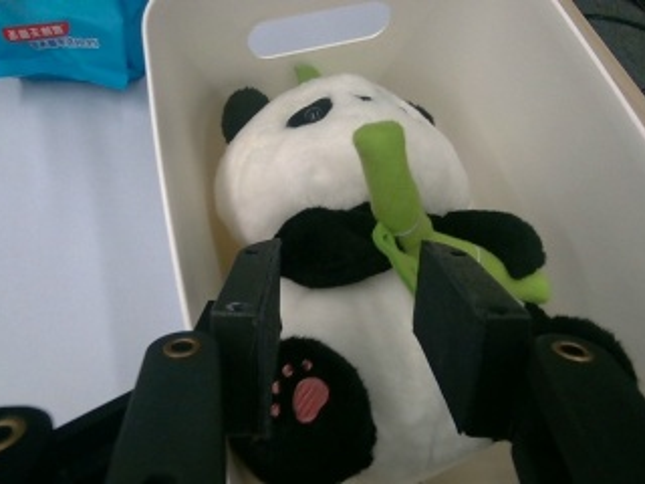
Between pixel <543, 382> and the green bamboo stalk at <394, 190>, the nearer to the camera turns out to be pixel <543, 382>.
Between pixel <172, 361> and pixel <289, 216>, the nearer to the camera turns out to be pixel <172, 361>.
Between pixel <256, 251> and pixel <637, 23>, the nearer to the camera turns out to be pixel <256, 251>.
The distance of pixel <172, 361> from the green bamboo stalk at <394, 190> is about 10.6 centimeters.
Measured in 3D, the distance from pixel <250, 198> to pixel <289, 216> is 2.2 centimeters.
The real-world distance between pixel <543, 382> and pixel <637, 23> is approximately 173.9 centimeters.
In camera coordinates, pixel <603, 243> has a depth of 20.5 centimeters.
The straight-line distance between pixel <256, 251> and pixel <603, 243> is 17.9 centimeters.
